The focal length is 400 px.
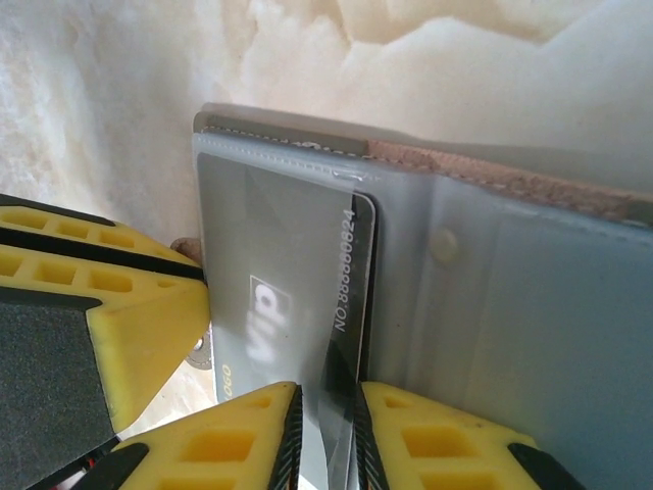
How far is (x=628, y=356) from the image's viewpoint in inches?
2.17

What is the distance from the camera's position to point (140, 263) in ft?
0.382

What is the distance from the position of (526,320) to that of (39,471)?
0.110m

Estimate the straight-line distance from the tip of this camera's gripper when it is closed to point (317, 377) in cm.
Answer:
0.6

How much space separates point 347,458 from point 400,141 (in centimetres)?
7.4

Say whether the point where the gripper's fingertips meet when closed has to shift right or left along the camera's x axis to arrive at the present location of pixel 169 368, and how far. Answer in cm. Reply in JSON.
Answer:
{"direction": "left", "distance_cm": 4.3}

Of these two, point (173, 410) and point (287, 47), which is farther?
point (173, 410)

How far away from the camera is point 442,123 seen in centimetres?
6.8

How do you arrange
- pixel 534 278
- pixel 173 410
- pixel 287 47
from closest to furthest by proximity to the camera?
1. pixel 534 278
2. pixel 287 47
3. pixel 173 410

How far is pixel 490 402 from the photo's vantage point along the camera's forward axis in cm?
7.1

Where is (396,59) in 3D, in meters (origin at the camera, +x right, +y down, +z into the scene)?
(0.012, -0.033, 0.070)

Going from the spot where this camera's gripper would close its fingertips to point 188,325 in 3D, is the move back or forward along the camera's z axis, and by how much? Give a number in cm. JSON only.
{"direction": "forward", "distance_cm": 1.9}

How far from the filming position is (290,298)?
95mm

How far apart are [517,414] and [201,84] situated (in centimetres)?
10.7

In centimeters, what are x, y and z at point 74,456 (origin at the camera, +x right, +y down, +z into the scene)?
(-6.0, 4.9, 9.4)

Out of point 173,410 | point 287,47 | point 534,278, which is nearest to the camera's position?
point 534,278

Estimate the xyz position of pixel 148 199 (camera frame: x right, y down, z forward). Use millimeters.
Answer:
(-67, -19, 149)

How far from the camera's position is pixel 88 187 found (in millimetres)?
188

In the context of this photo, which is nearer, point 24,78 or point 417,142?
point 417,142

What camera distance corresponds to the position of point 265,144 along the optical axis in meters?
0.090

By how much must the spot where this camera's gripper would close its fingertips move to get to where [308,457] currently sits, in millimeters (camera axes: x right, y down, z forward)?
(-6, 21, 14)

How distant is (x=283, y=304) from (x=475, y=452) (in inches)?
2.05

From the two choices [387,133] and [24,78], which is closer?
[387,133]

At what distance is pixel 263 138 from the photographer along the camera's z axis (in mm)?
94

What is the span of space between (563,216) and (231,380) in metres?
0.103

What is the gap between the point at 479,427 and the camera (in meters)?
0.068

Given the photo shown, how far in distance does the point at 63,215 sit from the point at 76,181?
89 millimetres
